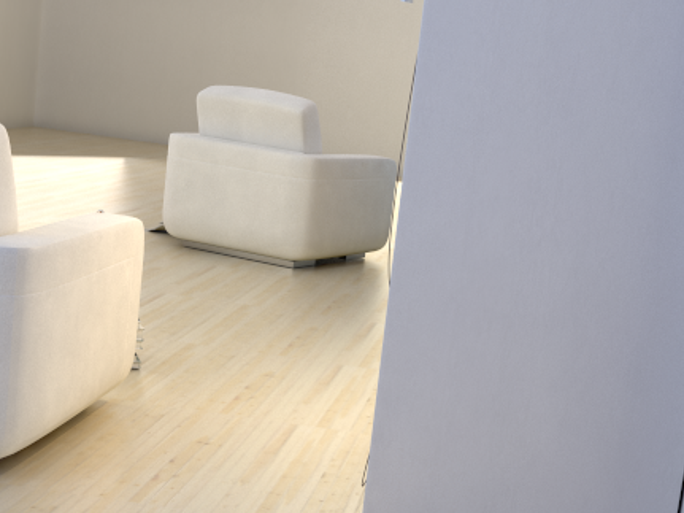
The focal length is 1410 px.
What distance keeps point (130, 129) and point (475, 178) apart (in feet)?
36.5

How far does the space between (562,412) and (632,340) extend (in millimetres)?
226

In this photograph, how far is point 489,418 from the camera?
3.16m

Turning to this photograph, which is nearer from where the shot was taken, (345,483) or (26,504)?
(26,504)

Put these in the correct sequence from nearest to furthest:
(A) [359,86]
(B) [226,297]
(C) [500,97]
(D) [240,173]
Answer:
(C) [500,97] < (B) [226,297] < (D) [240,173] < (A) [359,86]

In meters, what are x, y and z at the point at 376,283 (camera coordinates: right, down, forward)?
(0.18, 0.14, 7.02)

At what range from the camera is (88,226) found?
148 inches

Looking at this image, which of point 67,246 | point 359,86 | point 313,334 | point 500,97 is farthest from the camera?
point 359,86

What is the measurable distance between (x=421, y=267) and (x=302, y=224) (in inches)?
154

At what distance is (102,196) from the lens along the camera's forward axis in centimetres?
922

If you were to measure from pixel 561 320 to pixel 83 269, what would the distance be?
1263mm

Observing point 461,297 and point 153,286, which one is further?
point 153,286

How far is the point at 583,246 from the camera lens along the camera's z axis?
3079mm

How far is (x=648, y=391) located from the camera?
3.10 meters

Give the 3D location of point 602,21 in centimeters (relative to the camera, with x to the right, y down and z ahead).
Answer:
(56, -50, 301)

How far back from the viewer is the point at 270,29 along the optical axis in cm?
1361

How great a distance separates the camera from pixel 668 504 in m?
3.12

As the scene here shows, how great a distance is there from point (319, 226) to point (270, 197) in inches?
11.0

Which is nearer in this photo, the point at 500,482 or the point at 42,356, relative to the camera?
the point at 500,482

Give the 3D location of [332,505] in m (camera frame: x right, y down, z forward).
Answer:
(-0.02, 0.62, 3.49)

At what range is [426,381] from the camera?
3.17 metres

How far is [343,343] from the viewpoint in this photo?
17.9ft

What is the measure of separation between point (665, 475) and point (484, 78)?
3.20 ft
